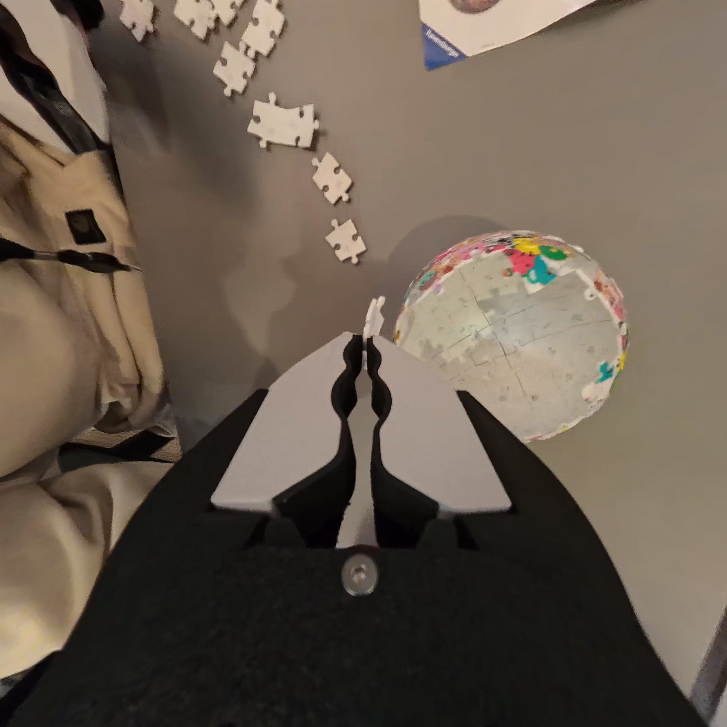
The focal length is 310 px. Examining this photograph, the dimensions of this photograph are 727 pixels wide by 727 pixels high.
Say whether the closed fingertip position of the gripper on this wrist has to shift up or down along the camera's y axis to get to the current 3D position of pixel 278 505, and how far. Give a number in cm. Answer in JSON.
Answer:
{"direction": "down", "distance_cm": 4.0}

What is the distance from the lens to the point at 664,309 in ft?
0.743

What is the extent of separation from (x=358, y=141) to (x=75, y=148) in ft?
0.623

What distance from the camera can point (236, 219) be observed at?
0.287 metres

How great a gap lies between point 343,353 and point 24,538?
38.1cm

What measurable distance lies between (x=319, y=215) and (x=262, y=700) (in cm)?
28.9

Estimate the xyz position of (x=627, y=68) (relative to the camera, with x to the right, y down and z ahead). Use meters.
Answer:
(0.170, -0.189, 0.196)

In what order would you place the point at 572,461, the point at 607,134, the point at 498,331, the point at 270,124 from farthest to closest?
the point at 572,461 > the point at 270,124 > the point at 607,134 > the point at 498,331

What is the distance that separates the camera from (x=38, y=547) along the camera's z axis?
0.280 m

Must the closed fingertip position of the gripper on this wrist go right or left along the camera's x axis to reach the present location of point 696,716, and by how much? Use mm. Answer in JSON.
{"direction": "right", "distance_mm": 44}

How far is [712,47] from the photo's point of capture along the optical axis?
0.184 metres

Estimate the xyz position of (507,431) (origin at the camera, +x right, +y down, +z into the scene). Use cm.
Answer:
(3.8, 1.8, 8.1)

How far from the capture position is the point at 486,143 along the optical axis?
8.85 inches

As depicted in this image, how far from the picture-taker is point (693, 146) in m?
0.198

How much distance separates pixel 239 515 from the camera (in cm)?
6.1

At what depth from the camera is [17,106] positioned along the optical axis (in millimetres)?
175

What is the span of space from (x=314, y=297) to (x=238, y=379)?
0.132m

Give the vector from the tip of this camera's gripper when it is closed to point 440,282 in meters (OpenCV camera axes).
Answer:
(0.041, -0.032, 0.017)

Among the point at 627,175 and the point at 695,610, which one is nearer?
the point at 627,175

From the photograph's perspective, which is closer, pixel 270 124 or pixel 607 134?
pixel 607 134

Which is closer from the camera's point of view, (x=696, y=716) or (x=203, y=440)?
(x=696, y=716)

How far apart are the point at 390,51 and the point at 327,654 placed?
324mm

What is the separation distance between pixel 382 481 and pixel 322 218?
255mm

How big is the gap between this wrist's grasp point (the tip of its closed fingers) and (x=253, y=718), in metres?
0.120

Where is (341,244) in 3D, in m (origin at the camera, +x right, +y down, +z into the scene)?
(-0.019, -0.105, 0.268)

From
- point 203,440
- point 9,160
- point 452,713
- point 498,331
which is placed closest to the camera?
point 452,713

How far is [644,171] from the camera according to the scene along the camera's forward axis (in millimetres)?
208
